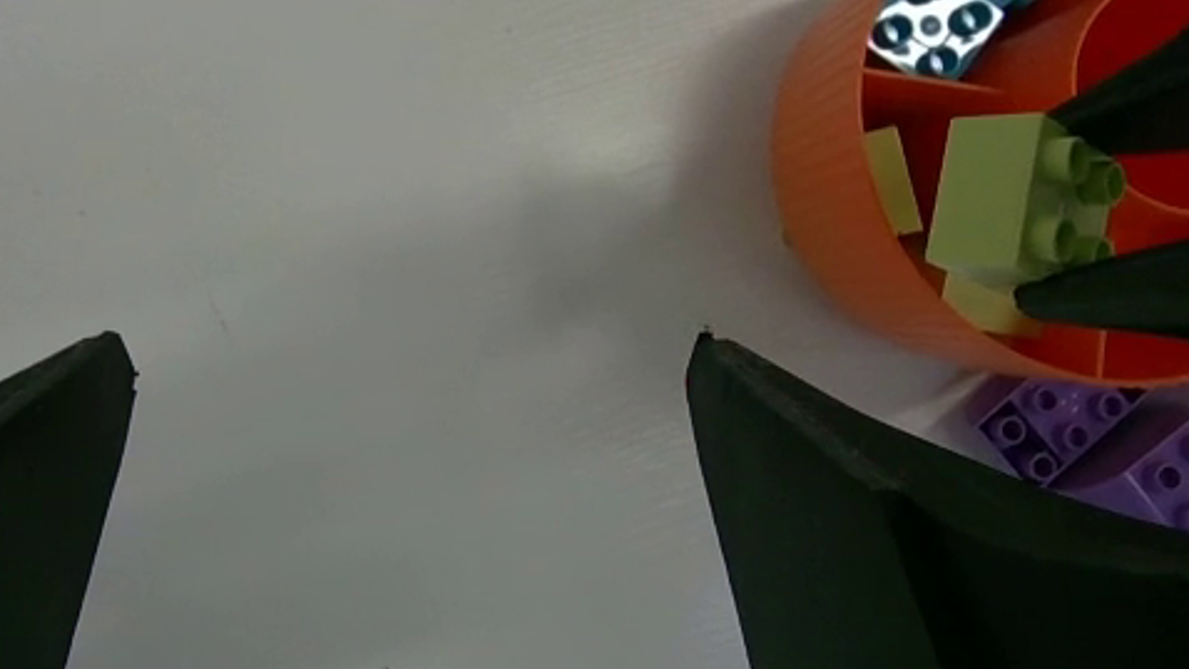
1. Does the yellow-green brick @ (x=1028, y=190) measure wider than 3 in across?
No.
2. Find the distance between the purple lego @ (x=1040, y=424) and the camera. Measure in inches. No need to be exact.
13 in.
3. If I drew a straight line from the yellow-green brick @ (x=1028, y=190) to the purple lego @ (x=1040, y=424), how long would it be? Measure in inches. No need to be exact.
7 in.
